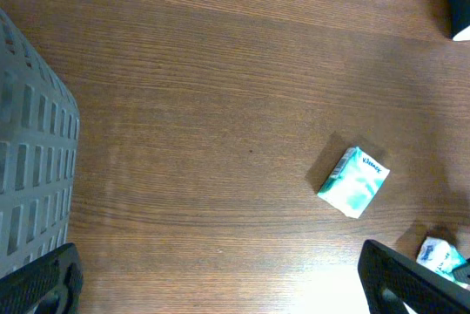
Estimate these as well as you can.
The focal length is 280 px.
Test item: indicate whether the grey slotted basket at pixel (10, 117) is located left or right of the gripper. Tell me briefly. Hmm, left.
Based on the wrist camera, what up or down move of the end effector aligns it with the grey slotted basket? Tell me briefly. Go 2.6 centimetres up.
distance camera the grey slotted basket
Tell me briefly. 14.9 centimetres.
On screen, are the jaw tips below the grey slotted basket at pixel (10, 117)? Yes.
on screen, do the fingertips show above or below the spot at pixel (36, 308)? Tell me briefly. In the shot, the fingertips are above the spot at pixel (36, 308).
